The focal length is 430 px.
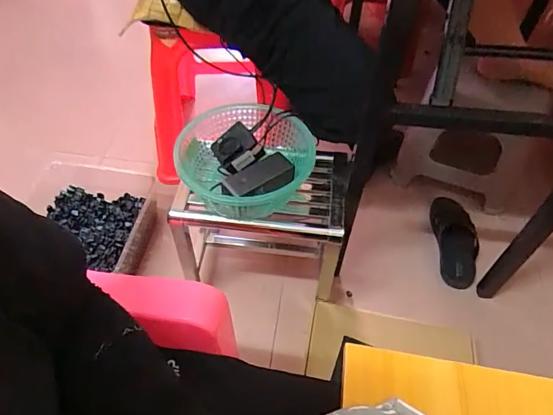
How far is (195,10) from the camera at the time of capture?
2.787ft

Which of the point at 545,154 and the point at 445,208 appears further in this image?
the point at 445,208

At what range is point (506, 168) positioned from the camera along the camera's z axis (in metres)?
1.122

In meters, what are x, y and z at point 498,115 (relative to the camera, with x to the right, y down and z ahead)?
(0.329, -0.137, 0.653)

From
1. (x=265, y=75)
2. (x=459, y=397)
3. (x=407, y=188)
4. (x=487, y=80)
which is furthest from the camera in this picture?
(x=407, y=188)

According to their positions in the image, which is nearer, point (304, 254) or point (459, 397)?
point (459, 397)

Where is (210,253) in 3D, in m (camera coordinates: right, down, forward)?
(-0.165, 0.115, 1.055)

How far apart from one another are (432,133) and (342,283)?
446 millimetres

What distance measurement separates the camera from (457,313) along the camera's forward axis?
3.335 ft

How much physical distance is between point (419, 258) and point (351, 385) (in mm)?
753

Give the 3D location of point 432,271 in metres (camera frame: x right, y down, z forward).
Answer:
(0.383, 0.158, 1.075)

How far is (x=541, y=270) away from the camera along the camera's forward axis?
3.573ft

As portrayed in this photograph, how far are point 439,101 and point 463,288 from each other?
559 mm

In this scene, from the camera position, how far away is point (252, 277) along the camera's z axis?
3.395ft

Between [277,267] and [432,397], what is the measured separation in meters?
0.681

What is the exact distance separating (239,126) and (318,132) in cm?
16.4

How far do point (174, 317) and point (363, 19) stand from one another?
199.7cm

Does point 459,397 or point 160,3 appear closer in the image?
point 459,397

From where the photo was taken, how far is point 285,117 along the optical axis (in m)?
0.789

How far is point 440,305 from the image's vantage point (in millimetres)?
1030

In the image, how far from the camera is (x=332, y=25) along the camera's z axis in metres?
0.808

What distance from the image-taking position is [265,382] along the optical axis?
0.463 meters

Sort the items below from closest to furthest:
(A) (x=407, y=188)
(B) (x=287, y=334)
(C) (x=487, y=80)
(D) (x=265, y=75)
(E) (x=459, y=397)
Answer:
1. (E) (x=459, y=397)
2. (D) (x=265, y=75)
3. (B) (x=287, y=334)
4. (C) (x=487, y=80)
5. (A) (x=407, y=188)
